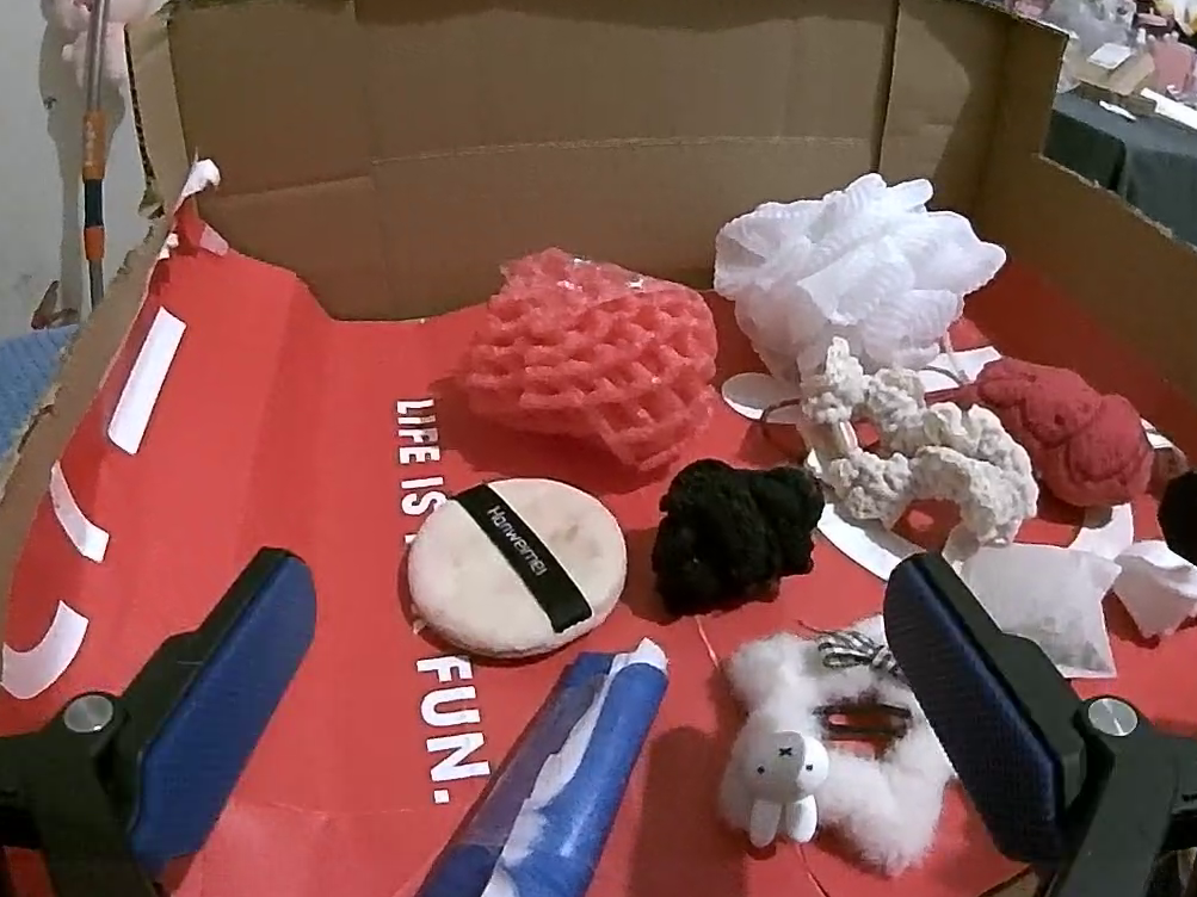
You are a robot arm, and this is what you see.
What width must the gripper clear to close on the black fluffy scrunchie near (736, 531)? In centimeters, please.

Approx. 3.7 cm.

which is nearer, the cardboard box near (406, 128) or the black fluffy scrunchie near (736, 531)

The black fluffy scrunchie.

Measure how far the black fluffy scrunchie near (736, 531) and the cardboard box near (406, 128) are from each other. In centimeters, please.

Approx. 18.1 cm.

